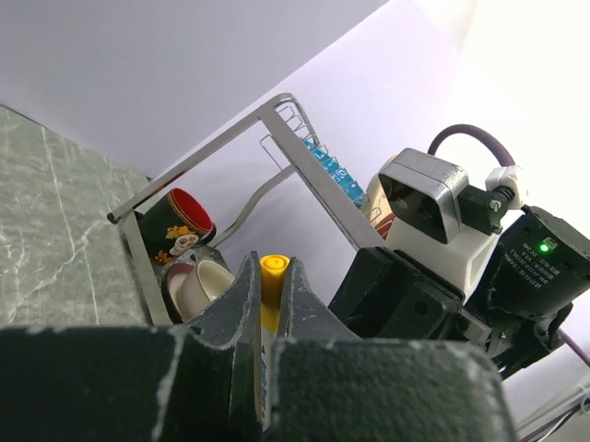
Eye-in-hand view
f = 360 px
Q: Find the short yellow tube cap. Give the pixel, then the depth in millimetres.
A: 274,265, 130mm
